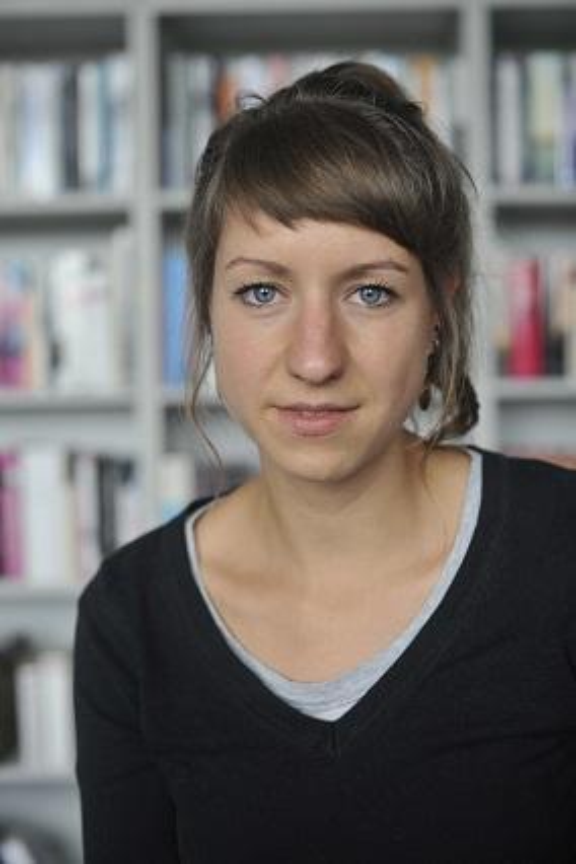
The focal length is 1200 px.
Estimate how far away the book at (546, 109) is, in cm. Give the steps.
Opposite edges: (545, 51), (544, 183)
Physical span: about 22.5 cm
Span in the image = sqrt((545 - 544)^2 + (183 - 51)^2) = 132 px
Depth = focal length * physical span / span in the image = 1200 * 22.5 / 132 = 204.5 cm
